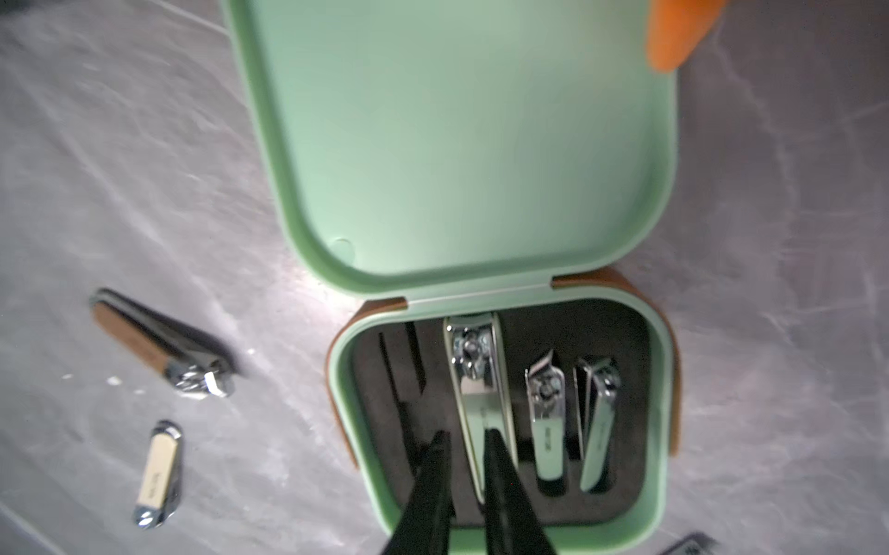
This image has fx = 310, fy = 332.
From the camera's view, compared with the brown-handled clipper seen at [158, 345], is the green handle right or left? -> right
Given that the mint green rounded-square plastic case seen at [462, 143] won't move, must the cream-handled clipper seen at [158, 472] go left or right to reach it? -> right
Would a 1.9 inches advance along the gripper axis leave the fingertips short of the level of the mint green rounded-square plastic case seen at [462, 143]? (Y/N) -> N.
On screen, must the mint green rounded-square plastic case seen at [462, 143] move down or up to reach the cream-handled clipper seen at [158, 472]? -> down
Imagine the robot picked up the cream-handled clipper seen at [158, 472] and placed it at the mint green rounded-square plastic case seen at [462, 143]. Would it have moved the object closer to the camera or farther from the camera? -> closer
Is advancing the gripper 1.7 inches enough to take its fingertips past the green handle? (Y/N) -> Y.
